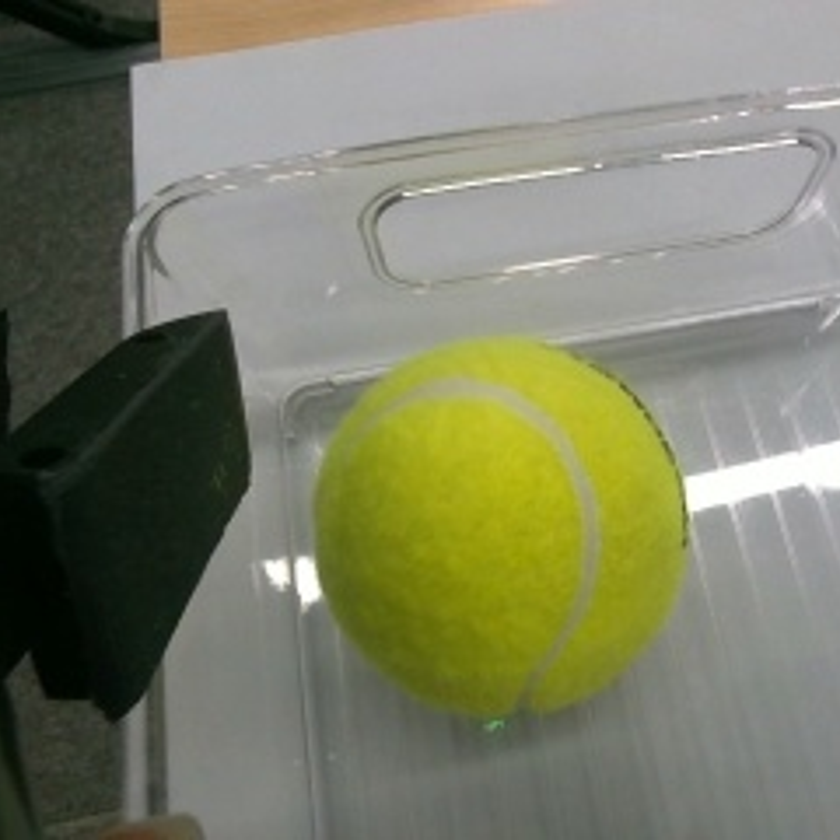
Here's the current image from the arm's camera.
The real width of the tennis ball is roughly 2.3 in.
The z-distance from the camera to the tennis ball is 4.3 in.
